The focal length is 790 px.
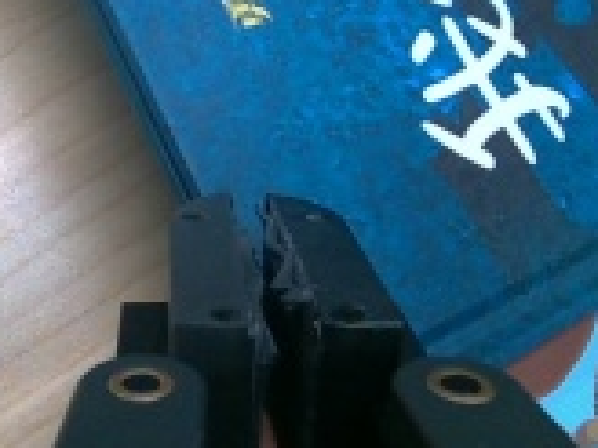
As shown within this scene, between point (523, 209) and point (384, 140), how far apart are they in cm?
3.4

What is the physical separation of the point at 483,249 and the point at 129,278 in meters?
0.062

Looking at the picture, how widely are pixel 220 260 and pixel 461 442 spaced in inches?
1.34

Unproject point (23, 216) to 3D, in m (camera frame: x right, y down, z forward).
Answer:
(-0.046, -0.001, 0.127)

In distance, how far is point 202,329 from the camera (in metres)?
0.077

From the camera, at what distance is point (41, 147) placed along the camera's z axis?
0.132 metres

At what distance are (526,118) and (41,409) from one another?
0.110m

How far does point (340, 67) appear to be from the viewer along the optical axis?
15.0 centimetres

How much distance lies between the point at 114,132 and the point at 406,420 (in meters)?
0.088

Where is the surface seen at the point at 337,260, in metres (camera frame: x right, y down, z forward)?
(0.004, 0.004, 0.092)

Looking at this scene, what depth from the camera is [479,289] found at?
0.140 m

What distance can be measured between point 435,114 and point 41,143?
74 mm

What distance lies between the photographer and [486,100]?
0.540 ft

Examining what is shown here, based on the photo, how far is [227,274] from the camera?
0.283ft

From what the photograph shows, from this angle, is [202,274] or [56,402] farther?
[56,402]

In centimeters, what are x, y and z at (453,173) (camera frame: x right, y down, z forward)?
(2.8, -0.9, 15.3)

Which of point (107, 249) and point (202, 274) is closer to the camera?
point (202, 274)

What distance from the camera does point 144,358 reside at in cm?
7.5

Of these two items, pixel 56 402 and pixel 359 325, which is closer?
pixel 359 325

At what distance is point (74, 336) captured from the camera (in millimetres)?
125

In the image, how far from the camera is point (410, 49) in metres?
0.161
